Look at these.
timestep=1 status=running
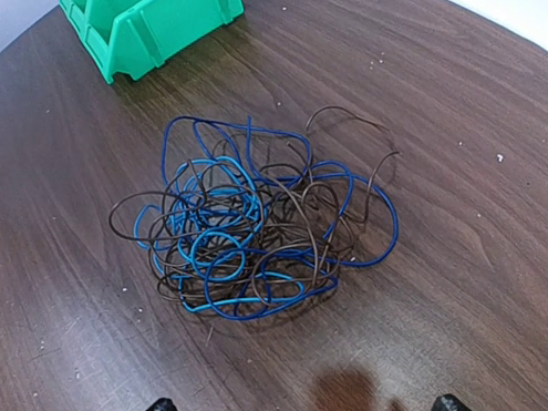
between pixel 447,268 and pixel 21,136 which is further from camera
pixel 21,136
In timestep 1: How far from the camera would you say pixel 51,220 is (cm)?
30.5
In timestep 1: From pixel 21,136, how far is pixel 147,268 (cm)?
28.5
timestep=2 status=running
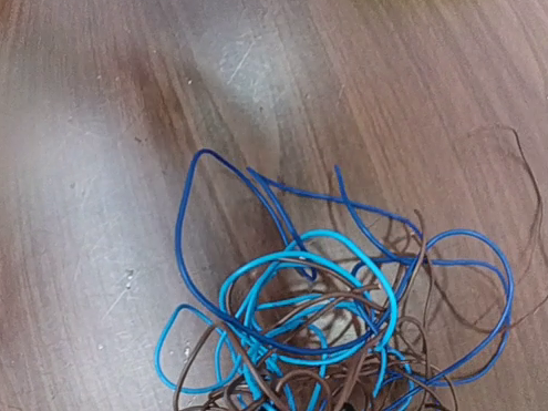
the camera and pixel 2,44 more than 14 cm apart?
Yes
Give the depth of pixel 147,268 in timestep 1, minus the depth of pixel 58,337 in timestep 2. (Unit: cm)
7.9
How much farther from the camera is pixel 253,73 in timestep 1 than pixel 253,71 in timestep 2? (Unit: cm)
13.1
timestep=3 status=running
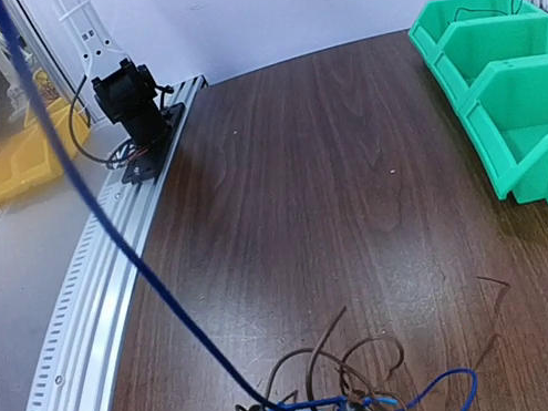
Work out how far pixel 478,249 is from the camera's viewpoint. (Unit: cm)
27.0
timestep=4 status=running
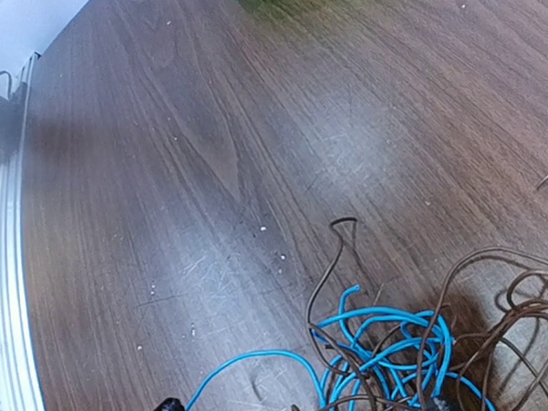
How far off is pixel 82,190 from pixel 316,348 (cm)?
27.1
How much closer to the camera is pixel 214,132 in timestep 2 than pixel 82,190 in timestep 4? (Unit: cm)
13.3
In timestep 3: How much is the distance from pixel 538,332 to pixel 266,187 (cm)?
30.6
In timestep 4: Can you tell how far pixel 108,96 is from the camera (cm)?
37.0
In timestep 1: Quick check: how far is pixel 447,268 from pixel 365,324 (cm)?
6.2
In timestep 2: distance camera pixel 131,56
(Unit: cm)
21.2
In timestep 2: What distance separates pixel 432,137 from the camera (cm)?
19.0
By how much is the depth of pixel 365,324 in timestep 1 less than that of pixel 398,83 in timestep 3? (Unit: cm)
26.5
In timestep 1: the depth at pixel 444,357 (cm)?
18.8
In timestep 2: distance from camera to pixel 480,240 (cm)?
17.7
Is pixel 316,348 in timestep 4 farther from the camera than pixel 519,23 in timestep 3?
No
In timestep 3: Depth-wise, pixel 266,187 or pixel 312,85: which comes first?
pixel 266,187
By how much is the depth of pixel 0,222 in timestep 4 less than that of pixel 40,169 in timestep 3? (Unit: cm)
20.2
